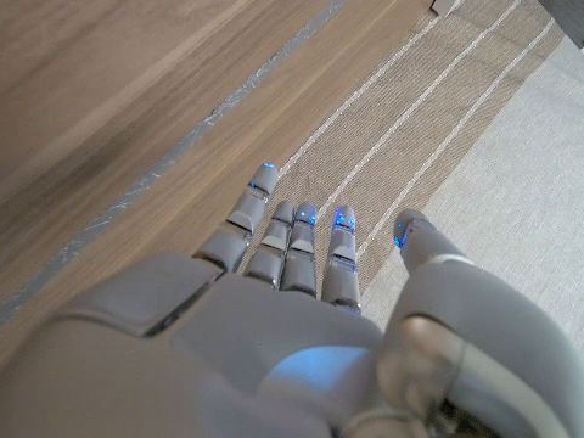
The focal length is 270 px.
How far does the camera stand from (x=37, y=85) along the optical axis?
0.147 m

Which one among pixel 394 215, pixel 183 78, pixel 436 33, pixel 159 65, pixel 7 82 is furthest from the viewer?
pixel 436 33

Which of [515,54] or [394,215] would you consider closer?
[394,215]

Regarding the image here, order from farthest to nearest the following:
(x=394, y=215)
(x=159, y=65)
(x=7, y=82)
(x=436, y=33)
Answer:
1. (x=436, y=33)
2. (x=394, y=215)
3. (x=159, y=65)
4. (x=7, y=82)

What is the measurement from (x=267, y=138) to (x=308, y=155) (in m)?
0.180

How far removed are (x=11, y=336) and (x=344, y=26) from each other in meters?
0.454

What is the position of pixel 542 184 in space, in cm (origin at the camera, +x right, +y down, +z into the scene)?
(60.9, -7.8, 59.4)

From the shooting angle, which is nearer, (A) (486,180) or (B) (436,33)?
(A) (486,180)

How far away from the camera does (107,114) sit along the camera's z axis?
0.184m

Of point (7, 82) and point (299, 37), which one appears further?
point (299, 37)

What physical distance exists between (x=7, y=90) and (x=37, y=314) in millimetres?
203

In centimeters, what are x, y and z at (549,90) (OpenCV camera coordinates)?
(68.6, -31.6, 65.5)

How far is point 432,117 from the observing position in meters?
0.606

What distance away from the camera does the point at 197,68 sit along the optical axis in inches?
8.41

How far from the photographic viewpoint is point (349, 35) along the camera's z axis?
387mm

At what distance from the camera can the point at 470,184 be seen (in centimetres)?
57.9

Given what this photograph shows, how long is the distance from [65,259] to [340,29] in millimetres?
369

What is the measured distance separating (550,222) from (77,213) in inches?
33.42

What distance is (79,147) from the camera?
18.5cm

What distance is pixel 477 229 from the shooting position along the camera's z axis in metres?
0.559

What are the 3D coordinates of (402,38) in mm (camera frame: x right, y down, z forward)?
(265, -396, 633)

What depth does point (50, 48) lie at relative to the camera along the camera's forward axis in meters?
0.141

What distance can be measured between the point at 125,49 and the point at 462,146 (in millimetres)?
658
